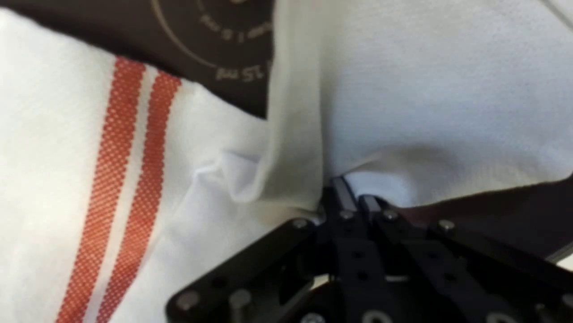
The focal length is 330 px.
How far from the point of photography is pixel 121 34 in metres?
0.126

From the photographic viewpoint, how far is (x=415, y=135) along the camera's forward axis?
13.7cm

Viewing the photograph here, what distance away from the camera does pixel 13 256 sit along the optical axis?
161 mm

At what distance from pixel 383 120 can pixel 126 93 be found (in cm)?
10.8

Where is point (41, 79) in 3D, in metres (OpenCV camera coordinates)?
(-0.098, -0.033, 0.132)

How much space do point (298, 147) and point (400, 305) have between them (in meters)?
0.073

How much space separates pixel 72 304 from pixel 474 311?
0.187m

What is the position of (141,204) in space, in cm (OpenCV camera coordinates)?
(-7.0, 2.1, 15.9)

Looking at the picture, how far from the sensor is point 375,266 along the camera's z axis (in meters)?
0.092

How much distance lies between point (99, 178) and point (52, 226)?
36mm

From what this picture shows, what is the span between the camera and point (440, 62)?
0.415 feet

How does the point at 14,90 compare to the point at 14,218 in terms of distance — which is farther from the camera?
the point at 14,218

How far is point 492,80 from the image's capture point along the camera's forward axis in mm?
129

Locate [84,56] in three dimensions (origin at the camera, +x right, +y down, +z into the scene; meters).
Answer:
(-0.080, -0.042, 0.131)

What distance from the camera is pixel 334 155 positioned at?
0.146 metres

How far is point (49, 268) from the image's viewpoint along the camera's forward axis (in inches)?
6.46

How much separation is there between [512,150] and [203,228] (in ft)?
0.458

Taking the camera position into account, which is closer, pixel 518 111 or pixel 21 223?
pixel 518 111

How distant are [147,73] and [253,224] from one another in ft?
0.261

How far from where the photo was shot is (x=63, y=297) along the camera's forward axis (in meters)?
0.170
